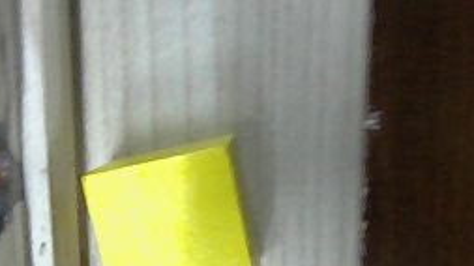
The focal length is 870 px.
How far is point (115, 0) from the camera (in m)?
0.322
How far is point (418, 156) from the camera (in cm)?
24.9
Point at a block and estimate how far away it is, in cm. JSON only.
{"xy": [167, 220], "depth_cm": 28.9}
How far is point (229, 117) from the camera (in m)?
0.331
